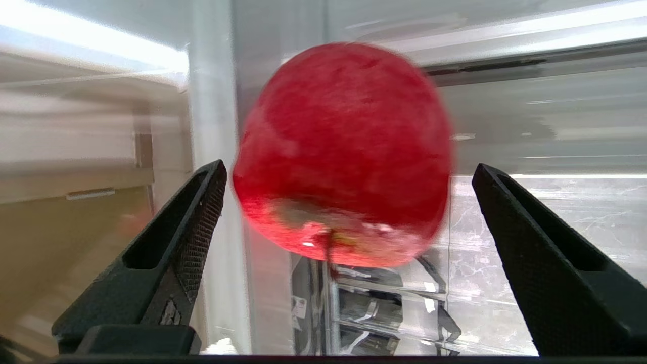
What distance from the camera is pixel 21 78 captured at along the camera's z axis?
291 millimetres

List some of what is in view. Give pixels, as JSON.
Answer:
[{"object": "apple", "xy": [343, 147]}]
